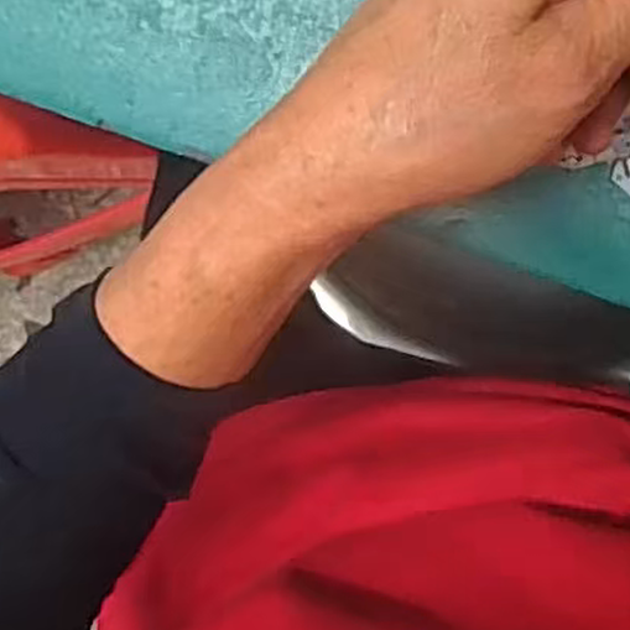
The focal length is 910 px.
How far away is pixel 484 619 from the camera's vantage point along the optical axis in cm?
29.1

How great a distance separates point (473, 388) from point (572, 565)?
0.123 m

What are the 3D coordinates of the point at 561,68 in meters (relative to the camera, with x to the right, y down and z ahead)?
(0.051, -0.052, 0.182)

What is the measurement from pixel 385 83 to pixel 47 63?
0.159 metres

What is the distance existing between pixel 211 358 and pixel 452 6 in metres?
0.109

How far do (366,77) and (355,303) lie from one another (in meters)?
0.338

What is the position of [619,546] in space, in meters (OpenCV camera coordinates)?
(0.108, 0.082, 0.318)

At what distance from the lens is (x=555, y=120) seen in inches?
7.30

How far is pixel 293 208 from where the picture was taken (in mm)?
204

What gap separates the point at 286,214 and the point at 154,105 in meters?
0.119

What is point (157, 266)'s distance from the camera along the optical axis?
0.225 meters

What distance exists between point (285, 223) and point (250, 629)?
0.434ft

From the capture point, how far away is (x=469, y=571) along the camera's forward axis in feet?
1.009

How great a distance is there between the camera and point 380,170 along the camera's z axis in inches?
7.66

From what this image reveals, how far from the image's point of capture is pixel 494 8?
0.587 ft

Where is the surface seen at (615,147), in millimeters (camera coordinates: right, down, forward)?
(92, -51, 266)

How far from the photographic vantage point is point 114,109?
30.7 cm

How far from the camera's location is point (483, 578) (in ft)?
1.002
